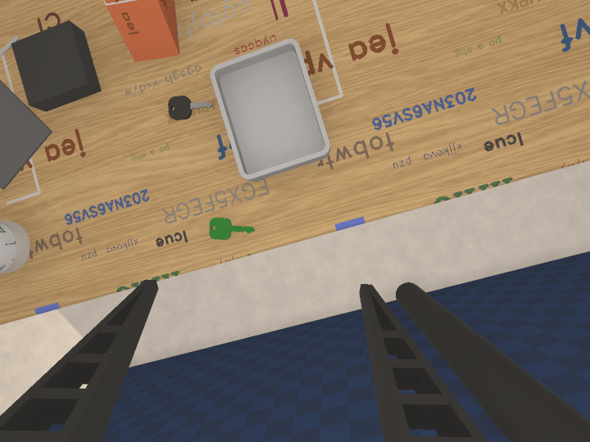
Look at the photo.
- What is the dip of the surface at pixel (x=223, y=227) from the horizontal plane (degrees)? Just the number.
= 0
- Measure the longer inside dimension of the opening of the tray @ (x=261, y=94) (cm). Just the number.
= 9.7
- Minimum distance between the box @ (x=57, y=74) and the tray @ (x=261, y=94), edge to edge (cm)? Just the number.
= 11.4
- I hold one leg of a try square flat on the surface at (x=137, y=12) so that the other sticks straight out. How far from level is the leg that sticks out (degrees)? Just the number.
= 39
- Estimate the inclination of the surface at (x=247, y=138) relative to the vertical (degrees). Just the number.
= 90
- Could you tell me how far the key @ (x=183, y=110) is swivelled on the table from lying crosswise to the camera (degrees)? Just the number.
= 3
